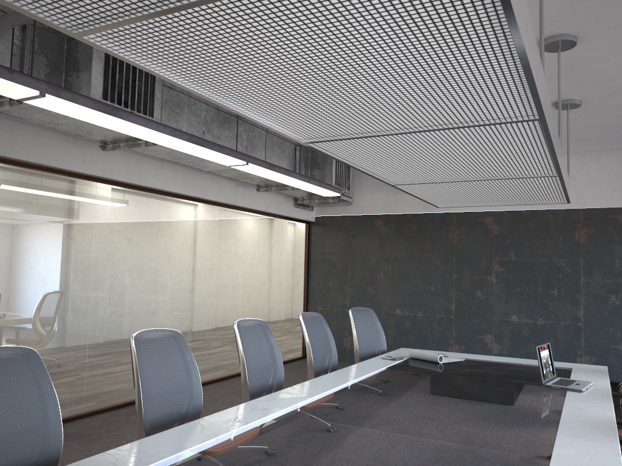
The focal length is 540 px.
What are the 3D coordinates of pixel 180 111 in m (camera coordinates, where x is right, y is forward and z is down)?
(-1.25, 5.16, -1.17)

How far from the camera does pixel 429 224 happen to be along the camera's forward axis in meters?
8.74

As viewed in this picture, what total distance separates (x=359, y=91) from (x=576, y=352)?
674 cm

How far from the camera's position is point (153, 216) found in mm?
6324

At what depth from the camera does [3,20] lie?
142 inches

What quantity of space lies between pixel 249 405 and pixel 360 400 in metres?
0.68

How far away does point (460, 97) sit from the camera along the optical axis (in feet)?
7.93

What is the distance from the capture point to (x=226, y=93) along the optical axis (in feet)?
8.01

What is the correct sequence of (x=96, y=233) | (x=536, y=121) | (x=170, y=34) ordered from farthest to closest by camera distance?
(x=96, y=233), (x=536, y=121), (x=170, y=34)

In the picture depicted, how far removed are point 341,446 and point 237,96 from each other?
1.65 metres

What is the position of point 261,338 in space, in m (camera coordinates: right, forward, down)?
(-0.36, 3.90, 0.77)

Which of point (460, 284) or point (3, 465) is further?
point (460, 284)

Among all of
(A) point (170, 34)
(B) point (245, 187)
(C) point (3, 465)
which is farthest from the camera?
(B) point (245, 187)

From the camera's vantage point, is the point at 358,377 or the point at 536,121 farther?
the point at 358,377

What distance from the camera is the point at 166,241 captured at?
6508 millimetres

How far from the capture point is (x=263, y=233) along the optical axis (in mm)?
8437

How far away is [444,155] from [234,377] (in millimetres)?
5222

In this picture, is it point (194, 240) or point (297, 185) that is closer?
point (297, 185)

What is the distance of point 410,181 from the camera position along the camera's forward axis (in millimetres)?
4586

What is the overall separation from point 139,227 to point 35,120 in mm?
2001

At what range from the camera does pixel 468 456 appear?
7.53 feet

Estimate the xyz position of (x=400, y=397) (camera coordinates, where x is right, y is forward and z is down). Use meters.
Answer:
(0.56, 3.37, 1.03)

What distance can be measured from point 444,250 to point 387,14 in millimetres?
7241
